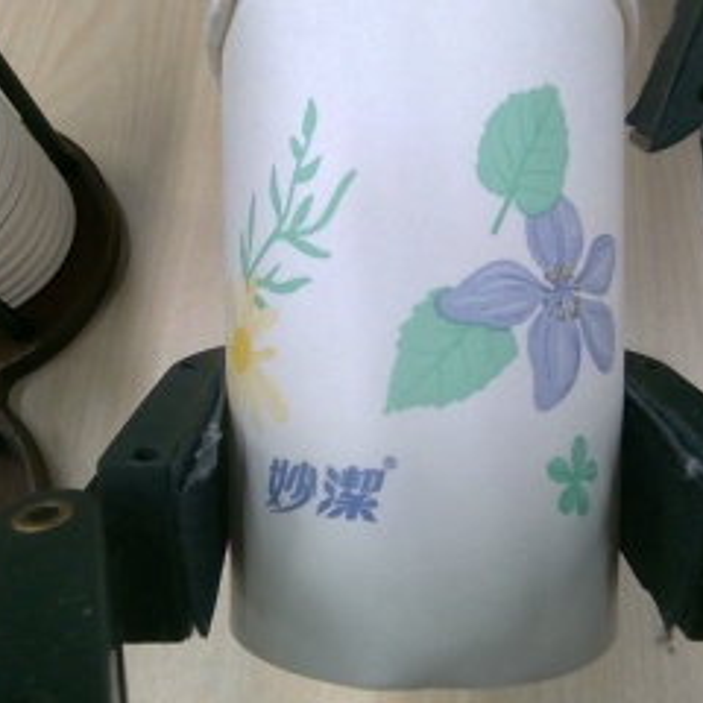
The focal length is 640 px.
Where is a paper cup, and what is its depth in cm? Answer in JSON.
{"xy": [423, 139], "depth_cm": 6.9}
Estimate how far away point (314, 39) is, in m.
0.07
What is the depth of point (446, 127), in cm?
6.9
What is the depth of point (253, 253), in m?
0.08
